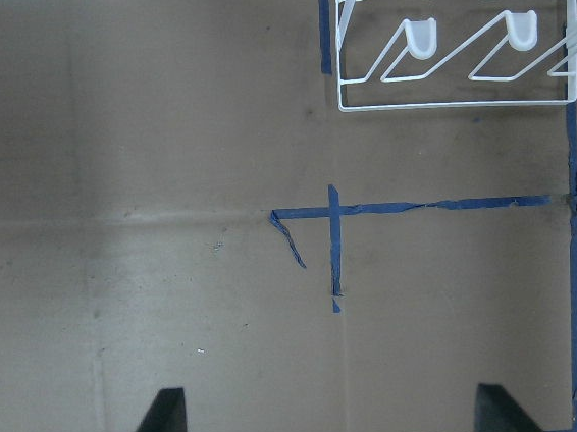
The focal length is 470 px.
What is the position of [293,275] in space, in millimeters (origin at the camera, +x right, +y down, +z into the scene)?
(5, 60, 472)

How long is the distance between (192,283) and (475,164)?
306 millimetres

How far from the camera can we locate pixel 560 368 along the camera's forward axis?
18.47 inches

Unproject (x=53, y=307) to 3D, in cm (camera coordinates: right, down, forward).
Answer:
(-23.7, 9.2, 47.7)

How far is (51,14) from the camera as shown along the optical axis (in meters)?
0.469

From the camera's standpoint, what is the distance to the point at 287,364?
474 mm

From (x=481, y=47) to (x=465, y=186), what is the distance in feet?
0.448

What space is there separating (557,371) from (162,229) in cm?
42.3

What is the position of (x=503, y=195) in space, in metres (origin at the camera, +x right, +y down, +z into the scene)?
(0.213, -0.021, 0.465)

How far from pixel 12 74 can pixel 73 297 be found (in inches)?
9.00

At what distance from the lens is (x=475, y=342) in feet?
1.542

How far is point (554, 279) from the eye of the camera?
0.467m

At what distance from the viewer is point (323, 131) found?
46.7 centimetres

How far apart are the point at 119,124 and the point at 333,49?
22.4 centimetres

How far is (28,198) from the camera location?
47.4cm

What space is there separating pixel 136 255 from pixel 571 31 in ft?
1.564

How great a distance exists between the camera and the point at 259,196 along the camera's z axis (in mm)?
470

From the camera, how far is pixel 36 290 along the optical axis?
1.565 feet
